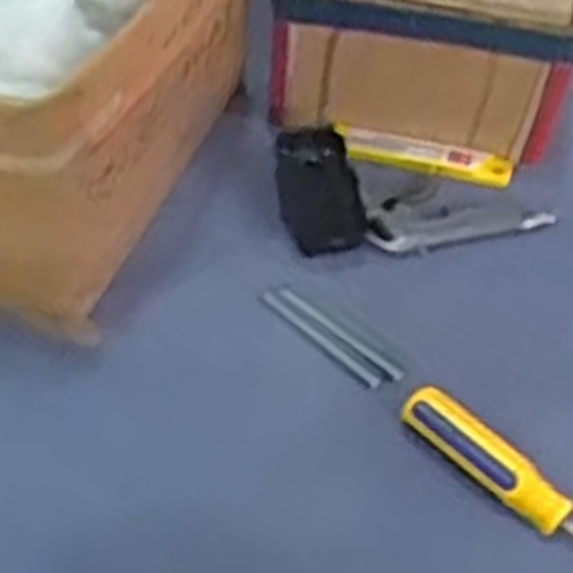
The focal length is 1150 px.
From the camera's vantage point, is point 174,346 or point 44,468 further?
point 174,346

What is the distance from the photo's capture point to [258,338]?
0.760 meters

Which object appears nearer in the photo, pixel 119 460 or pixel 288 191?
pixel 119 460

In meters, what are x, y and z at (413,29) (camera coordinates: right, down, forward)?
(0.085, -0.174, 0.797)

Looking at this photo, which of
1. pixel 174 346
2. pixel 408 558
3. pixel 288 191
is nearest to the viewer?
pixel 408 558

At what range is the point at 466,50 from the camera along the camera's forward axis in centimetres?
80.3

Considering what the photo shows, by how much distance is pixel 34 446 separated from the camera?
0.674m

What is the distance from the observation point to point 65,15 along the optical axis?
2.186 feet

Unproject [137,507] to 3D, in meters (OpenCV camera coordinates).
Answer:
(-0.087, 0.129, 0.666)

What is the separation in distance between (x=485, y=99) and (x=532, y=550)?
1.074ft

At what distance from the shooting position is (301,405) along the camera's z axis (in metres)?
0.728

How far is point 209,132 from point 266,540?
36.3cm

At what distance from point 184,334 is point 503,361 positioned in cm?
20.9

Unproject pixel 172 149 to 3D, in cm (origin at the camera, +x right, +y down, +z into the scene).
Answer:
(-8.1, -9.7, 81.8)

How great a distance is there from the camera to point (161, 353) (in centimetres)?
73.7

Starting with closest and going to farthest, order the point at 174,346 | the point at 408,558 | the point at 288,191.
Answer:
the point at 408,558 → the point at 174,346 → the point at 288,191

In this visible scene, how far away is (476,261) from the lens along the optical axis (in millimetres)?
807

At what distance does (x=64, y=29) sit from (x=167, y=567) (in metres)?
0.312

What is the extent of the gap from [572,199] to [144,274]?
0.314m

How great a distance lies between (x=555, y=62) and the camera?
0.822 m

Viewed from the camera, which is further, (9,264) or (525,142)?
(525,142)

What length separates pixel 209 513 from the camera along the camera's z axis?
67.0 centimetres

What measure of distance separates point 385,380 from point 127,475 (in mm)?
177
